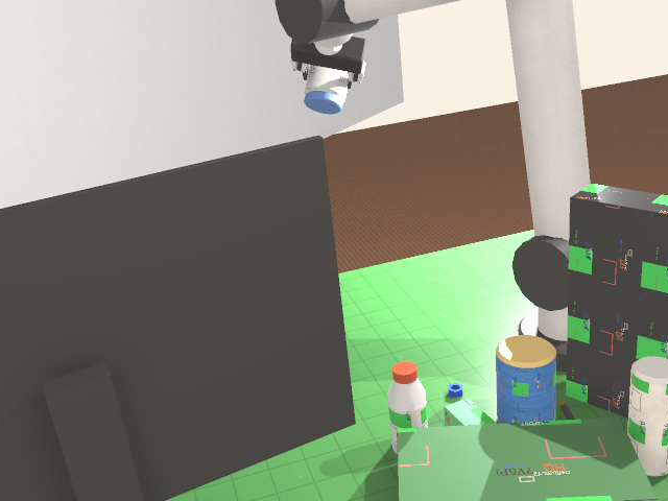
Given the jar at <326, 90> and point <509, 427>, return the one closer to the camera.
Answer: Point <509, 427> is in front.
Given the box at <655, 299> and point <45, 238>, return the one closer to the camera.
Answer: Point <45, 238> is in front.
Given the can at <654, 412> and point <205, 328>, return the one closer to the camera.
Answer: Point <205, 328> is in front.
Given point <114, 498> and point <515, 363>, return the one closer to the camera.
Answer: Point <114, 498> is in front.
